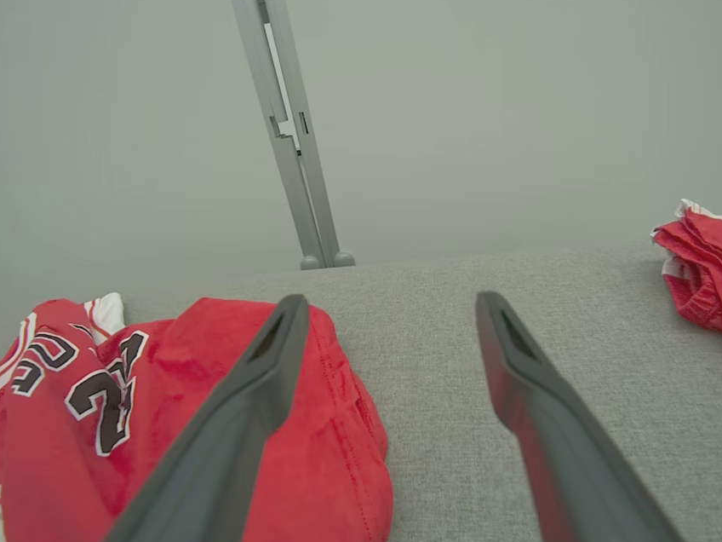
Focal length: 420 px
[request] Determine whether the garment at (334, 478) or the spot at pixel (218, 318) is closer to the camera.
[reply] The garment at (334, 478) is nearer.
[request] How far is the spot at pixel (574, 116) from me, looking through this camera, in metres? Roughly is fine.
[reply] Around 0.65 metres.
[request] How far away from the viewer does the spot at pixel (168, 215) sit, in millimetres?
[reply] It's 818 millimetres away.
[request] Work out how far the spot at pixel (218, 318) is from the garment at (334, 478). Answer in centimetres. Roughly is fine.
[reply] I'd say 14 centimetres.
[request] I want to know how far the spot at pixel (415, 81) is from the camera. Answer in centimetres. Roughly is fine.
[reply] The camera is 66 centimetres from the spot at pixel (415, 81).
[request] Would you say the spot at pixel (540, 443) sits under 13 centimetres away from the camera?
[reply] Yep
